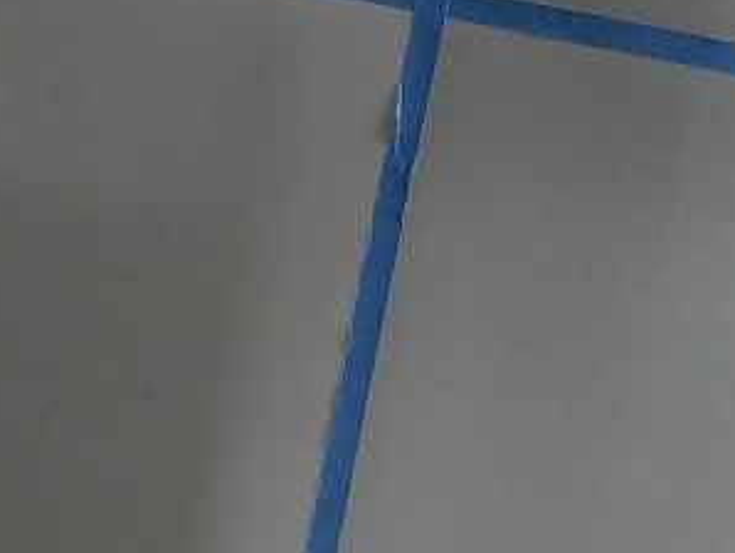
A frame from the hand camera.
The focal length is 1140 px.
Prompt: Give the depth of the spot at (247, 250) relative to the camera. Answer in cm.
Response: Close to 35.5 cm.

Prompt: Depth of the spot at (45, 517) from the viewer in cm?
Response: Around 35.6 cm.

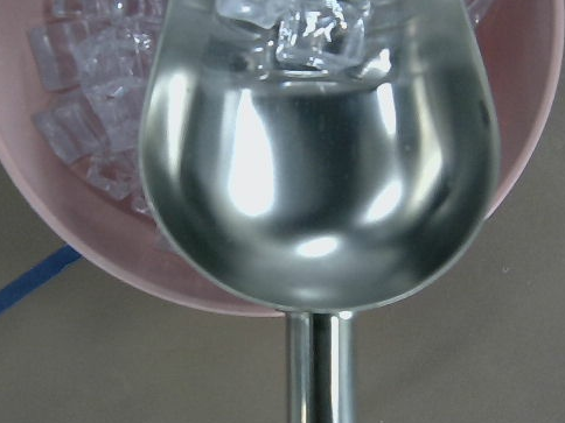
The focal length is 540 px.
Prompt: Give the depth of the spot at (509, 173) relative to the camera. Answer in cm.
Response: Close to 18.2 cm.

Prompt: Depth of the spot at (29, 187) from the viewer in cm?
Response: Around 17.9 cm.

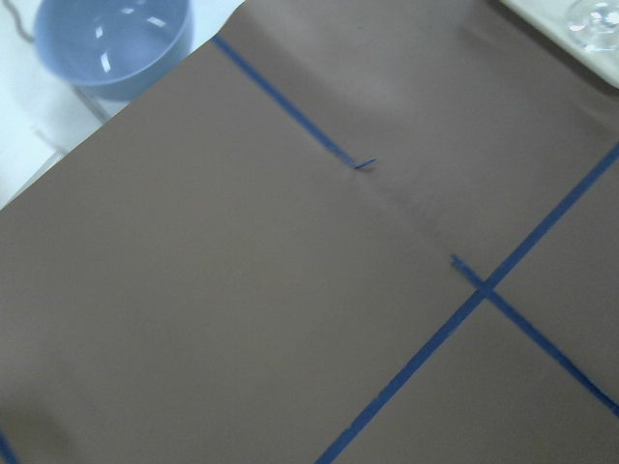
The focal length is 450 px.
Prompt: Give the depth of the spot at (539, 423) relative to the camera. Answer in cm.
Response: Close to 34.3 cm.

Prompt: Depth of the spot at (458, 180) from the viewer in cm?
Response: Around 42.3 cm.

